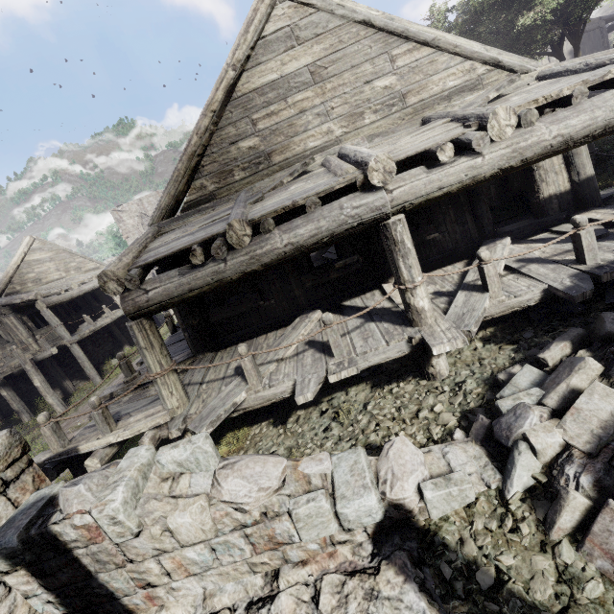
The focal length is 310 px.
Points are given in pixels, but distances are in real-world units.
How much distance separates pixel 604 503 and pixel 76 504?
4.94m

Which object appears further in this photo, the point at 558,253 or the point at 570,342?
the point at 558,253

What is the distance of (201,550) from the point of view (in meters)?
3.37

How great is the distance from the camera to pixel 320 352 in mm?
5477

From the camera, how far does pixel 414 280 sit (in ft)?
15.6

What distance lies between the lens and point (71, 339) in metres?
15.8

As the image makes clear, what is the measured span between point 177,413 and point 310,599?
3.45 metres

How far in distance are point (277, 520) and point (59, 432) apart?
16.3ft

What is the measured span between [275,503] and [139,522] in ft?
4.60

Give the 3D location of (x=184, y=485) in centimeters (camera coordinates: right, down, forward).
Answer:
(-138, 202, 346)

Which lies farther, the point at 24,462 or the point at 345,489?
the point at 24,462

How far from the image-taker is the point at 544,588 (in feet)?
8.28

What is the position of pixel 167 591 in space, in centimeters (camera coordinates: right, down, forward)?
(-160, 327, 353)

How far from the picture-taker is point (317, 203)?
185 inches

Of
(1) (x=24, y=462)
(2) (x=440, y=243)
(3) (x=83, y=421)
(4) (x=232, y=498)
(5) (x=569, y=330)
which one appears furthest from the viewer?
(3) (x=83, y=421)

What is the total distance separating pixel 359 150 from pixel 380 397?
430 cm

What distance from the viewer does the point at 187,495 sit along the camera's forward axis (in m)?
3.37

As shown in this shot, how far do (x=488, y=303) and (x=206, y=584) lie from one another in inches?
213

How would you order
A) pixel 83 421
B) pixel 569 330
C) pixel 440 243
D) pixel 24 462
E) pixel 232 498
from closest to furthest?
pixel 232 498, pixel 24 462, pixel 569 330, pixel 440 243, pixel 83 421

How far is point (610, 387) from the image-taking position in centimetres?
329

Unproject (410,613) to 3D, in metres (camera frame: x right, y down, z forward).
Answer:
(0.94, 2.79, 2.80)

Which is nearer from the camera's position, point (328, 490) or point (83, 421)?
point (328, 490)

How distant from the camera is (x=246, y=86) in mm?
6180
